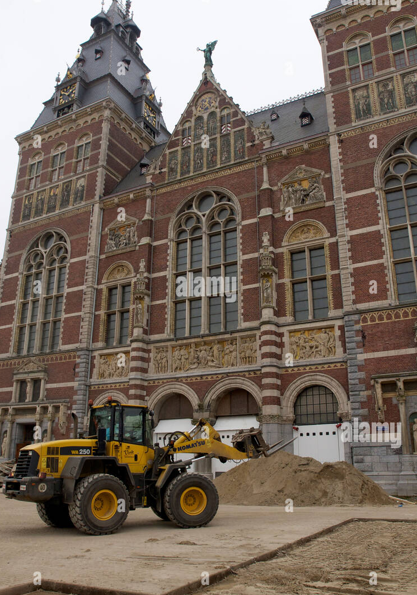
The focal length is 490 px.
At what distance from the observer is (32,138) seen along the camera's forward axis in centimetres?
3540

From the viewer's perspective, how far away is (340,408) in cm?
1978

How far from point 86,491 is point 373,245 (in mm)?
15961

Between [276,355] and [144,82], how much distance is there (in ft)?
87.8

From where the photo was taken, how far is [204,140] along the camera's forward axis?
2773cm

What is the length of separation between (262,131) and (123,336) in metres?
13.1

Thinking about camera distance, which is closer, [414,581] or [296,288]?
[414,581]

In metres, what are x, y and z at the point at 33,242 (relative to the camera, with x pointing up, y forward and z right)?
(3.59, 32.04, -11.39)

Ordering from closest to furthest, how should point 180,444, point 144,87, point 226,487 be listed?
point 180,444
point 226,487
point 144,87

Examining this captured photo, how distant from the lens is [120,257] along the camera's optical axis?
2807 centimetres

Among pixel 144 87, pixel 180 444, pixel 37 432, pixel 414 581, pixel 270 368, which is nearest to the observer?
pixel 414 581

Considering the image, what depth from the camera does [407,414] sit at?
18165 millimetres

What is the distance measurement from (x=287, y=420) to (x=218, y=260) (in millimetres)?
8898

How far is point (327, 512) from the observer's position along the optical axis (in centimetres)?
1247

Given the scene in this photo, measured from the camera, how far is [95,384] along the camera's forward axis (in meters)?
26.0

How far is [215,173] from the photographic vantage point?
26440mm

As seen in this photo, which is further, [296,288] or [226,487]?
[296,288]

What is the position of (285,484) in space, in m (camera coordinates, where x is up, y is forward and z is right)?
(-6.11, 15.86, 2.51)

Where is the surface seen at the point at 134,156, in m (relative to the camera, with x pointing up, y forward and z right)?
(9.85, 34.64, -5.18)

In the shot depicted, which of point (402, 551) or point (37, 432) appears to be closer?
point (402, 551)

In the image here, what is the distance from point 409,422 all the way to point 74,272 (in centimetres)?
1997

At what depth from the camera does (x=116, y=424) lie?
10.7 meters

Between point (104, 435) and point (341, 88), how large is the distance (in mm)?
20679
